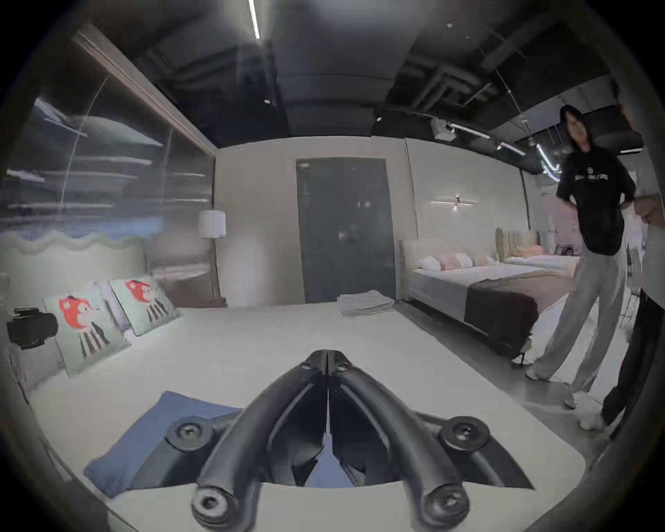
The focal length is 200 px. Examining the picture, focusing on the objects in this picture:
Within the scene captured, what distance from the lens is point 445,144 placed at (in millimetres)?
2929

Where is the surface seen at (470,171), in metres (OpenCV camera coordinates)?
(2.758, -1.907, 3.001)

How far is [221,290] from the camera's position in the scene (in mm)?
2812

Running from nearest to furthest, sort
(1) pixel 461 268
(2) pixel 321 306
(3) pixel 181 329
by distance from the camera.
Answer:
(3) pixel 181 329 < (2) pixel 321 306 < (1) pixel 461 268

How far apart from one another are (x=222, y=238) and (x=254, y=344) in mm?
2585

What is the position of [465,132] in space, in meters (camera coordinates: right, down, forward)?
(2.801, -2.838, 2.876)

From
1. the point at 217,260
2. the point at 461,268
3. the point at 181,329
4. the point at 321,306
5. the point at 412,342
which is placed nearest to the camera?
the point at 412,342

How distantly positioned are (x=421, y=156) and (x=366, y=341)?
3449mm

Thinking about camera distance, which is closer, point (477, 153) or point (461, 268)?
point (461, 268)

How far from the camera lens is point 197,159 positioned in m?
2.148

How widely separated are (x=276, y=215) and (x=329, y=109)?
1.739 meters

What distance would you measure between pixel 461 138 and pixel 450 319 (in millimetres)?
3765

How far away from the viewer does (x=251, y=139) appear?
2.687 meters

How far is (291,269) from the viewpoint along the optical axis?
291.3cm

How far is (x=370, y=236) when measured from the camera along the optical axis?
298.4 centimetres

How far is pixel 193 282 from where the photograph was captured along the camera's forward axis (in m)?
2.098

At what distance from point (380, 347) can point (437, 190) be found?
328.8 centimetres

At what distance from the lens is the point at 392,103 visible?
8.702 feet

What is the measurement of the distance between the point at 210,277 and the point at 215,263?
301mm

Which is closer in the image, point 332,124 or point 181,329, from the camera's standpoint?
point 181,329

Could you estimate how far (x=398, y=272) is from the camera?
10.019ft

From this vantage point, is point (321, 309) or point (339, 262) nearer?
point (321, 309)

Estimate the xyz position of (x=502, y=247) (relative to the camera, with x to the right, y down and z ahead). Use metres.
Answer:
(3.453, -0.405, 3.023)
